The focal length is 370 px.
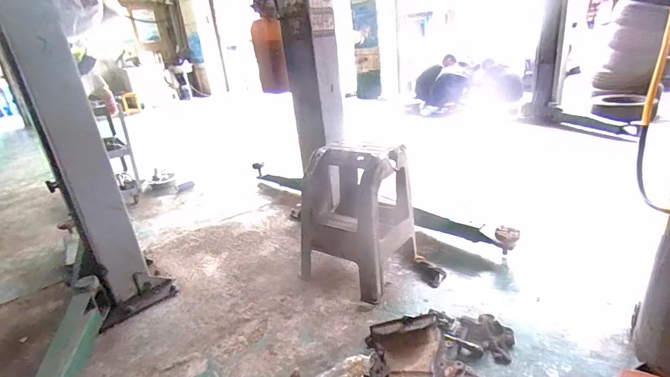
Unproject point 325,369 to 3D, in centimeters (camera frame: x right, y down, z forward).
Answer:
(-3.3, 61.3, 126.5)

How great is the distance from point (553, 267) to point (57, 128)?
2.08 meters

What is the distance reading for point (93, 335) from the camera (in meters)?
1.42

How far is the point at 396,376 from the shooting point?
1005 mm

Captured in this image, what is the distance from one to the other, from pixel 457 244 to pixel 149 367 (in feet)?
4.72

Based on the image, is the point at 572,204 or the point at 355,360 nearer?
the point at 355,360

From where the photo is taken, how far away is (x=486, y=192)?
71.68 inches

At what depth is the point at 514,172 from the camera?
1752 millimetres

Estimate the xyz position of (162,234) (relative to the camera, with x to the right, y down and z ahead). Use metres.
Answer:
(-1.097, 0.292, 2.372)

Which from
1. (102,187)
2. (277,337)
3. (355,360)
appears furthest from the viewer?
(102,187)

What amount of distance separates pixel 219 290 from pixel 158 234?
0.84 meters

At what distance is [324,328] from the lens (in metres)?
1.46

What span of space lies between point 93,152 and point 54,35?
1.482 feet

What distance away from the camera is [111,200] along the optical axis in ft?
5.41

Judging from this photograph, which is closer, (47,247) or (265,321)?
(265,321)

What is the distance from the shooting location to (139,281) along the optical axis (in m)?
1.75

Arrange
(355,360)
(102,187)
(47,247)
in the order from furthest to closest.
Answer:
(47,247)
(102,187)
(355,360)

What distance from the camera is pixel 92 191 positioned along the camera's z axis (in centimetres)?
159.2

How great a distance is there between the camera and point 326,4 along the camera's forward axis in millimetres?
1777

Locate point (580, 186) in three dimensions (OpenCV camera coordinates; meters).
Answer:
(1.067, -0.007, 1.626)

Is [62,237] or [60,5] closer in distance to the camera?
[60,5]

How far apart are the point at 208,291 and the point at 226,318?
26.1 centimetres

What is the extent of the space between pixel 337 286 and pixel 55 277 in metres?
1.48
